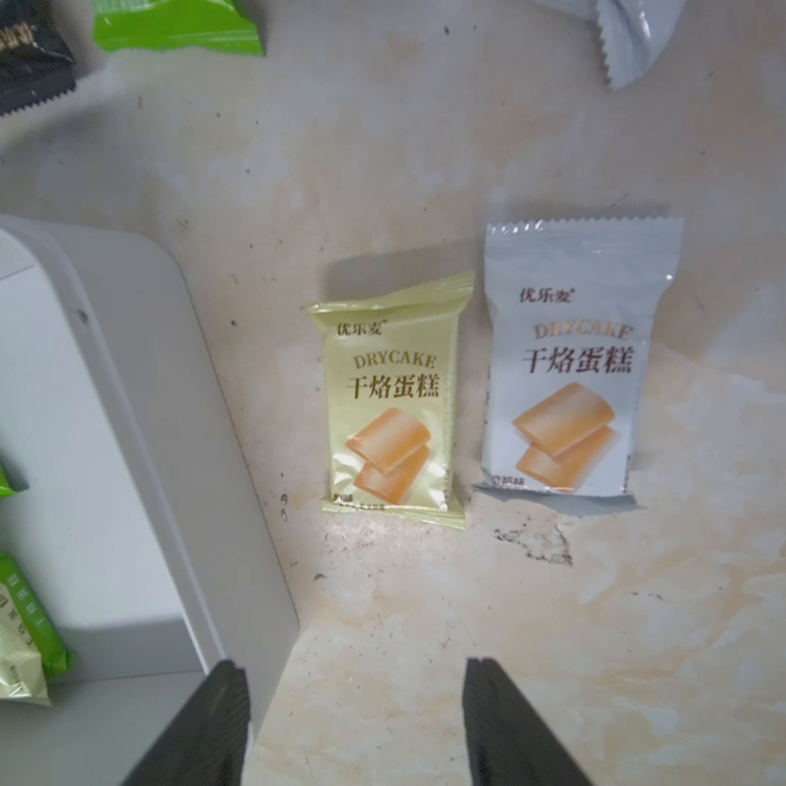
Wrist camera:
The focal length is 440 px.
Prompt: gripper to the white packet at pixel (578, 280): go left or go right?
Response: right

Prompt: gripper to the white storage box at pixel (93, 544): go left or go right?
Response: left

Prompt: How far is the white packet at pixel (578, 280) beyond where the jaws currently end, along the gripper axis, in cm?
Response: 7.2 centimeters

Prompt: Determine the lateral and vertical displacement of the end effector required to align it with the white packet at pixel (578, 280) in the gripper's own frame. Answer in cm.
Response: right 6.5 centimeters, up 6.1 centimeters

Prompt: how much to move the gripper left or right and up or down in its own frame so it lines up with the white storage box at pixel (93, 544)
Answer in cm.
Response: left 12.3 centimeters, down 5.5 centimeters

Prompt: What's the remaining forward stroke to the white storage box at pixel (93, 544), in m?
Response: 0.093 meters

